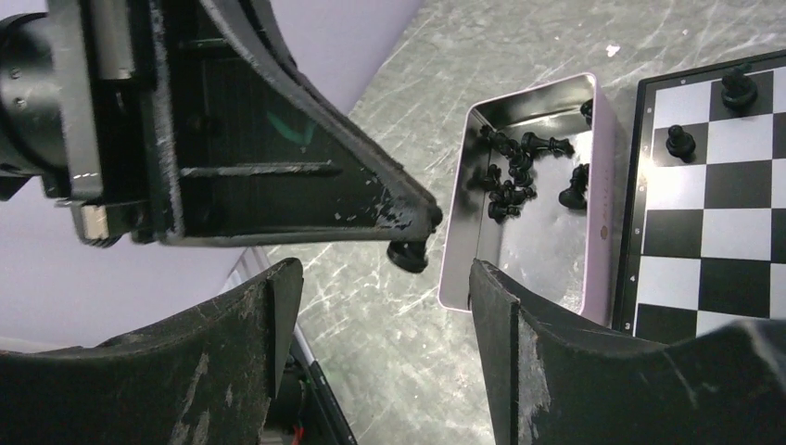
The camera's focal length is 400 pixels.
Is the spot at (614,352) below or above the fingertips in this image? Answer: Below
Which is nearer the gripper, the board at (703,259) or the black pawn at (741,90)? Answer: The board
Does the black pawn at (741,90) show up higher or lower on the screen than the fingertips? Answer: Higher
